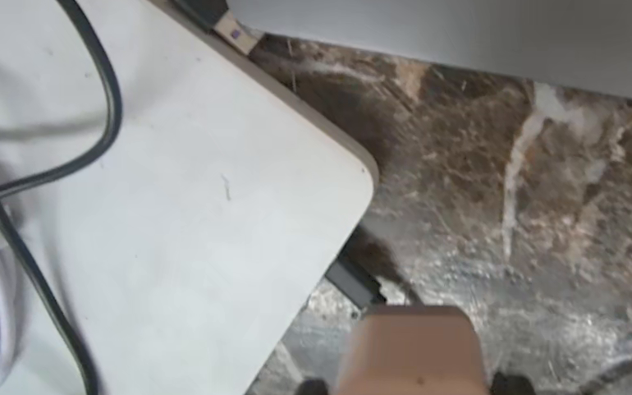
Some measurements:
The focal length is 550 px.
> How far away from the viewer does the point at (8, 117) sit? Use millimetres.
193 millimetres
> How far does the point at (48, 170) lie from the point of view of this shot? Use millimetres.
188 millimetres
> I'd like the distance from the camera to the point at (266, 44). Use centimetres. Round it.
17 centimetres
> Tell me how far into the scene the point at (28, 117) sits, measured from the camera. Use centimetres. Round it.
19 centimetres
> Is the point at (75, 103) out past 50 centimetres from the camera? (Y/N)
N
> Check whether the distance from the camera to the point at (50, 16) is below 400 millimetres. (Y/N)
Y
